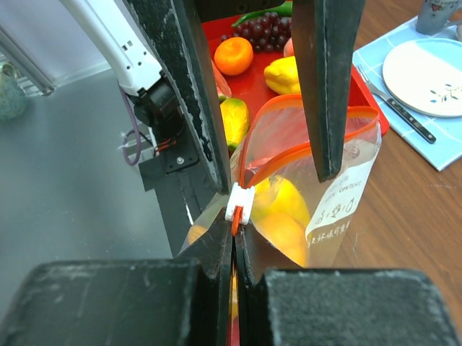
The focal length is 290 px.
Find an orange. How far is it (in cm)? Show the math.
Location: (233, 57)
Edge pixels: (226, 40), (242, 72)
Apparent size = √((242 − 226)² + (72 − 40)²) = 36 px
True size ≈ 7.6 cm
Depth = focal length × true size ÷ apparent size = 290 × 7.6 ÷ 36 = 61.2 cm
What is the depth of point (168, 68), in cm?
8.3
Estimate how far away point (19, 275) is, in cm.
49.6
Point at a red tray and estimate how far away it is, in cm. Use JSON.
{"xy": [249, 88], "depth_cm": 61.9}
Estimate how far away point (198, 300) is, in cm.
3.9
